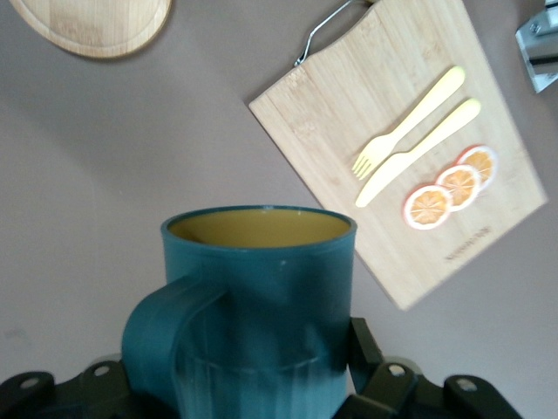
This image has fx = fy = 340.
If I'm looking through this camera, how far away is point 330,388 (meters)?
Somewhere near 0.130 meters.
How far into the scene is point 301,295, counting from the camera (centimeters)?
11.0 centimeters.
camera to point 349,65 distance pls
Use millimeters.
Estimated at 340 millimeters.
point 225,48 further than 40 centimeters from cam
no
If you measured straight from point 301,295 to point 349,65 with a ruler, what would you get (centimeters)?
About 29.6 centimeters.
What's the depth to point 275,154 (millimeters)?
I'd estimate 369 millimeters.
